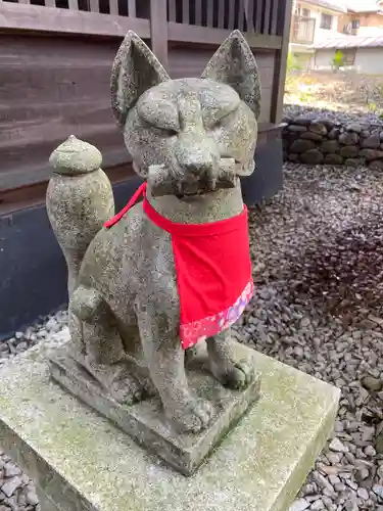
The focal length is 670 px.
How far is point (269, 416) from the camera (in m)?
1.087
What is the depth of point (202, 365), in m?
1.113
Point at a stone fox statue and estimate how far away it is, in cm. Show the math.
Pixel: (163, 230)
Edges: (139, 399), (231, 34)
Size in pixels = √((231 - 139)² + (399 - 34)²) = 376 px
True size ≈ 50.9 cm
Depth = focal length · true size / size in pixels = 670 · 50.9 / 376 = 90.7 cm
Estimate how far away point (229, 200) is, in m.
0.893
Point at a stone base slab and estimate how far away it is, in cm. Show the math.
Pixel: (152, 412)
Edges: (52, 375), (238, 420)
Size in pixels = √((238 - 52)² + (420 - 375)²) = 191 px
True size ≈ 29.4 cm
Depth = focal length · true size / size in pixels = 670 · 29.4 / 191 = 103.1 cm
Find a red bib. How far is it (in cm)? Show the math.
Pixel: (205, 269)
Edges: (144, 183), (228, 326)
Size in pixels = √((228 - 144)² + (326 - 183)²) = 166 px
True size ≈ 22.4 cm
Depth = focal length · true size / size in pixels = 670 · 22.4 / 166 = 90.4 cm
